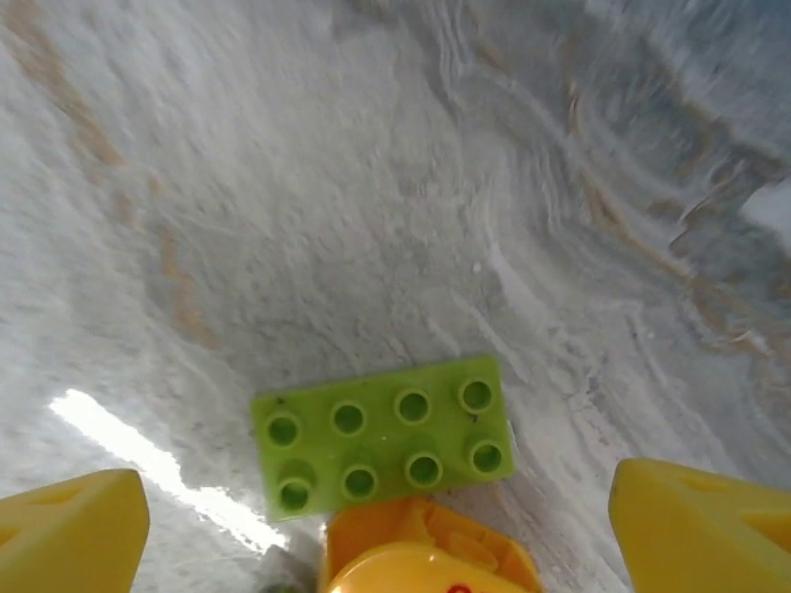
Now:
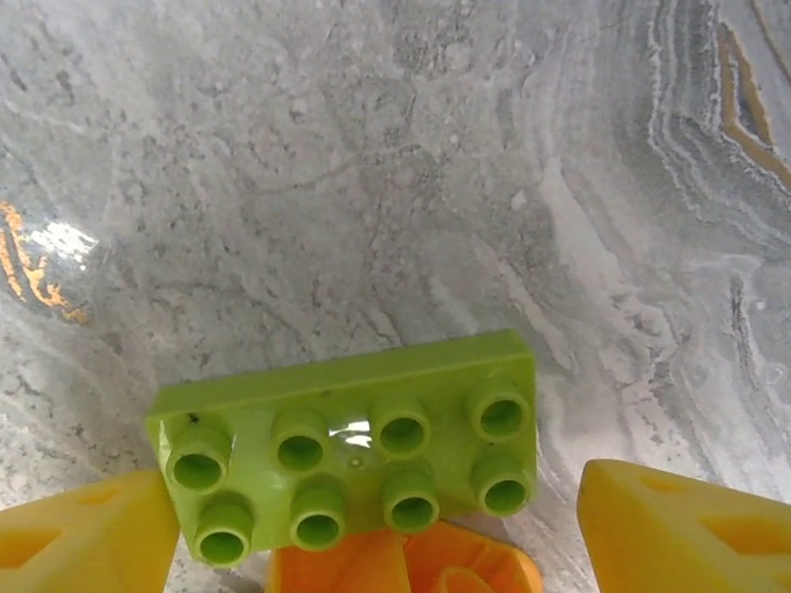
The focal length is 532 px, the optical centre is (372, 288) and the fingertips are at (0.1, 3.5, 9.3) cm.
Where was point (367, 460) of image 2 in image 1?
[391, 436]
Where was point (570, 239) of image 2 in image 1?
[513, 291]
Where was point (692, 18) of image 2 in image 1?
[560, 166]
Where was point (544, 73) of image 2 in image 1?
[482, 196]
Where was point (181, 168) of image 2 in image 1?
[280, 252]
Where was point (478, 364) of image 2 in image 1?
[460, 364]
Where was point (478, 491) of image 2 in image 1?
[468, 456]
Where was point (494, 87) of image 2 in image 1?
[455, 204]
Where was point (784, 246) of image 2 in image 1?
[655, 294]
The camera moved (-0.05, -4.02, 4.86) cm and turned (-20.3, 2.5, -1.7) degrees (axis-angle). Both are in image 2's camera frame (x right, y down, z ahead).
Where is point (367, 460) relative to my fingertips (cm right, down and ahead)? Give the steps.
Same point in image 1: (391, 436)
Lens distortion: small
Without the rotation = (391, 436) rotated by (20.3, -2.5, 1.7) degrees = (366, 244)
Disparity in y = 244 - 460 = -216 px
Pixels from centre = 244 - 288 = -44 px
Depth = (focal length × move down - pixels from centre × move ahead) / disparity = (532 × (-4.02) - (-44) × 4.86) / (-216) = (-2138.64 - (-213.84)) / (-216) = -1924.8 / (-216) = 8.9 cm
Right of the camera = (x - centre x) × depth / focal length = (367 - 372) × 8.9 / 532 = -0.1 cm
Down from the camera = (y - centre y) × depth / focal length = (460 - 288) × 8.9 / 532 = 2.9 cm
From the fingertips = (right, down, depth) - fingertips = (-0.1, 2.9, 8.9) - (0.1, 3.5, 9.3) = (-0.2, -0.6, -0.4) cm
Is that point where the fingertips would close? yes
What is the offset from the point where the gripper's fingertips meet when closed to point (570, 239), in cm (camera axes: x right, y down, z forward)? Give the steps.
Same point in image 1: (513, 291)
Lens distortion: small
Without the rotation = (513, 291) rotated by (20.3, -2.5, 1.7) degrees = (499, 100)
Disparity in y = 100 - 239 = -139 px
Pixels from centre = 100 - 288 = -188 px
Depth = (focal length × move down - pixels from centre × move ahead) / disparity = (532 × (-4.02) - (-188) × 4.86) / (-139) = (-2138.64 - (-913.68)) / (-139) = -1224.96 / (-139) = 8.8 cm
Right of the camera = (x - centre x) × depth / focal length = (570 - 372) × 8.8 / 532 = 3.3 cm
Down from the camera = (y - centre y) × depth / focal length = (239 - 288) × 8.8 / 532 = -0.8 cm
From the fingertips = (right, down, depth) - fingertips = (3.3, -0.8, 8.8) - (0.1, 3.5, 9.3) = (3.2, -4.3, -0.5) cm
Is that point where the fingertips would close? no
